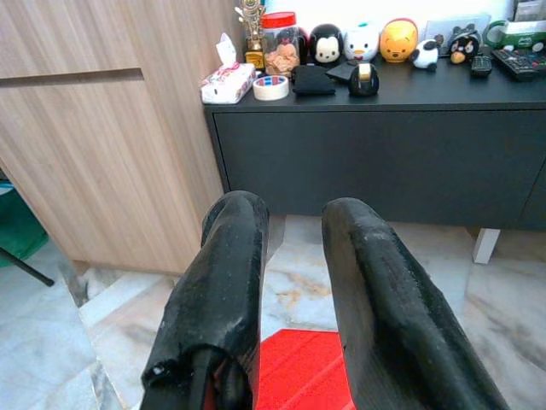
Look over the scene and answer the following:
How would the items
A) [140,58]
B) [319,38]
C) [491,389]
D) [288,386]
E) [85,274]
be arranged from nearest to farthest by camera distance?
[491,389], [288,386], [140,58], [319,38], [85,274]

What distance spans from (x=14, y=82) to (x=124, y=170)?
11.44 inches

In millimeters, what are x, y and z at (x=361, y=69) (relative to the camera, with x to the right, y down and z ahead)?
(204, -290, 779)

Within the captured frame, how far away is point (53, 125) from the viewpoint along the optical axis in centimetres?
80.5

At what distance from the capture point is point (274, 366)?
43.3 centimetres

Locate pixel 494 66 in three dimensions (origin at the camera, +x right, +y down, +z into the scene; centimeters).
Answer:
(55.3, -32.5, 85.0)

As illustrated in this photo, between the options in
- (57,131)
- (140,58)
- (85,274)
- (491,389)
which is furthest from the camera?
(85,274)

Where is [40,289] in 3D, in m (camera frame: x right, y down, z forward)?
(-0.789, 0.313, 1.174)

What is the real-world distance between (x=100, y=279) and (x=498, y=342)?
119.7cm

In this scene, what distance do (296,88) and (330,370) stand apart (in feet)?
2.081

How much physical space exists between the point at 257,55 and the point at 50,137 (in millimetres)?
590

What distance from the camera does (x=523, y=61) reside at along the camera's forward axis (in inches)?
31.97

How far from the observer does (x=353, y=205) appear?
3.51 inches

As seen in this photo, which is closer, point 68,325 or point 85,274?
point 68,325

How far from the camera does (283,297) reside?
1030 mm

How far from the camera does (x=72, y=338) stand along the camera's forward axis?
3.287 ft

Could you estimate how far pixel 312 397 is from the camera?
0.397 metres

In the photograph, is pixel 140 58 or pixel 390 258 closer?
pixel 390 258

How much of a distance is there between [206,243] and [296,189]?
2.874 feet

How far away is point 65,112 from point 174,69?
0.268 meters

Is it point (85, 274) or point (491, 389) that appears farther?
point (85, 274)

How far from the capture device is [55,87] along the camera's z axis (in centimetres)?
73.7

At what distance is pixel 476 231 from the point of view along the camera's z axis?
1.141 meters
